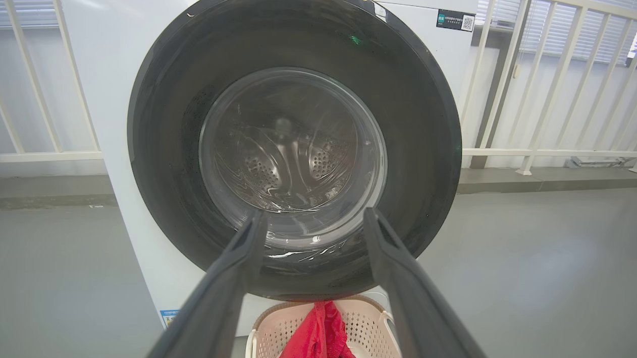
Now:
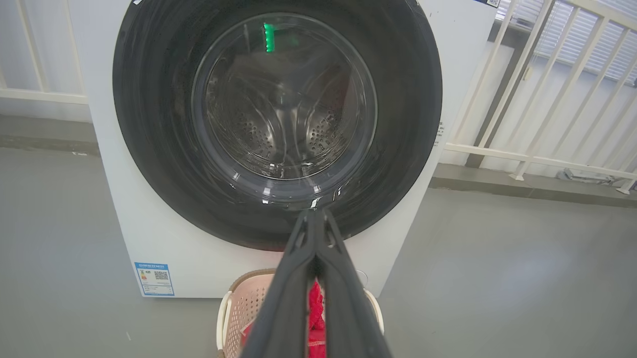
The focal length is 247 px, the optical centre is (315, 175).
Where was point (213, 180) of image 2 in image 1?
[227, 225]
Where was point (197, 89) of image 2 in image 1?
[204, 144]
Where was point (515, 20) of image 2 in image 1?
[495, 23]
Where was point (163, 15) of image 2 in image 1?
[167, 88]
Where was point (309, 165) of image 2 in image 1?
[315, 193]
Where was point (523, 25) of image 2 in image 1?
[504, 26]
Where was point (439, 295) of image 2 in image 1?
[463, 307]
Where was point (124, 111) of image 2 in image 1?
[140, 174]
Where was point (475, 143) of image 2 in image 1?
[476, 145]
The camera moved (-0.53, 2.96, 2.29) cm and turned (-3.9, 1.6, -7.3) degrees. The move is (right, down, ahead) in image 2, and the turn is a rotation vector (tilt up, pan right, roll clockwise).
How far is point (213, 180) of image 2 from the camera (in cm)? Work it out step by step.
Same point in image 1: (227, 225)
Lens distortion: small
Corrected for the turn = (227, 225) rotated by (3.9, -1.6, 7.3) degrees = (215, 196)
Shift in y = 196 − 180 = 16 px
Pixels from centre = 196 − 175 = 21 px
Depth = (focal length × move down − pixels from centre × move ahead) / shift = (247 × 2.96 − 21 × 2.29) / 16 = (731.12 − 48.09) / 16 = 683.03 / 16 = 42.7 cm
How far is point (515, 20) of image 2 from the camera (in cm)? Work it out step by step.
Same point in image 1: (495, 23)
Lens distortion: too large to triangulate
Depth by eye ≈ 119.4 cm
